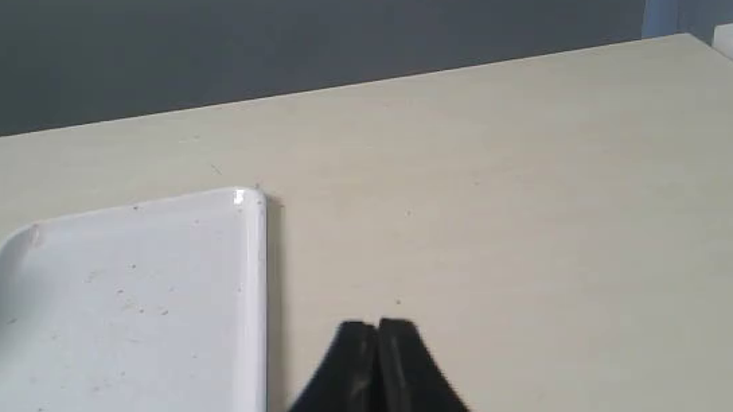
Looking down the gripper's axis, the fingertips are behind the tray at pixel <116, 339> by 24.1 cm.
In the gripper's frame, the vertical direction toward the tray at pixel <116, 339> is down.
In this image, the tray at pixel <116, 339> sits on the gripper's left.
